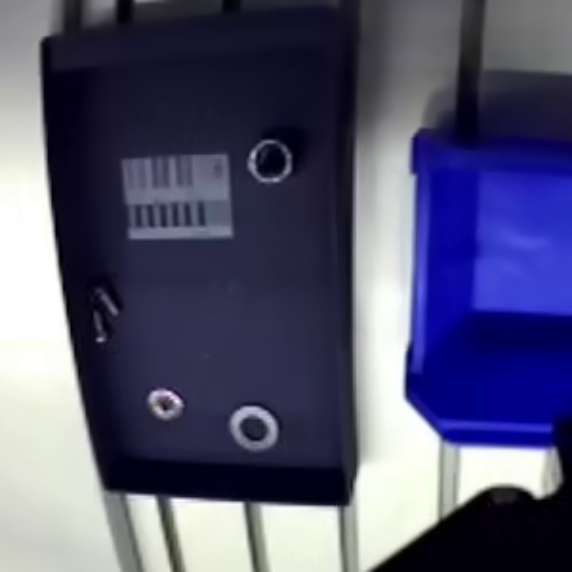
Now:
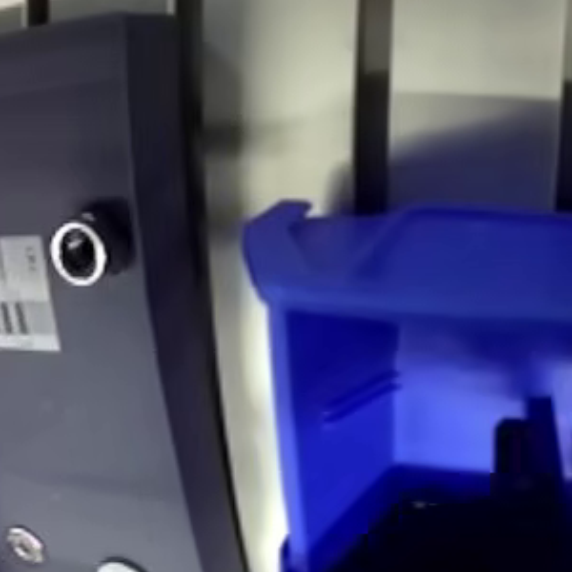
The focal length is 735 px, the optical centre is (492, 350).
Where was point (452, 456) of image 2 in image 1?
[514, 303]
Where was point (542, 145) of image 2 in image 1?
[570, 103]
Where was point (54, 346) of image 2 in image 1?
[228, 233]
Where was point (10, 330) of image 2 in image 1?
[189, 224]
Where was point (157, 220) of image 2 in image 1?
[338, 137]
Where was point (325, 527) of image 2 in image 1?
[435, 342]
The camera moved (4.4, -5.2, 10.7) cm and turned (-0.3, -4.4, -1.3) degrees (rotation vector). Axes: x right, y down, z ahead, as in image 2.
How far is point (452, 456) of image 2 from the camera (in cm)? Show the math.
In image 1: (514, 303)
Lens distortion: small
With the camera's turn undone = (514, 303) rotated by (0.3, 4.4, 1.3) degrees = (572, 300)
Shift in y = 300 - 456 = -156 px
Pixels from centre = 300 - 350 = -50 px
Depth = (focal length * move down - pixels from centre * move ahead) / shift = (735 * (-5.2) - (-50) * 10.7) / (-156) = (-3822 - (-535)) / (-156) = -3287 / (-156) = 21.1 cm
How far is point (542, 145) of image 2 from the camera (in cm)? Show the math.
In image 1: (570, 103)
Lens distortion: too large to triangulate
Depth ~ 17.2 cm
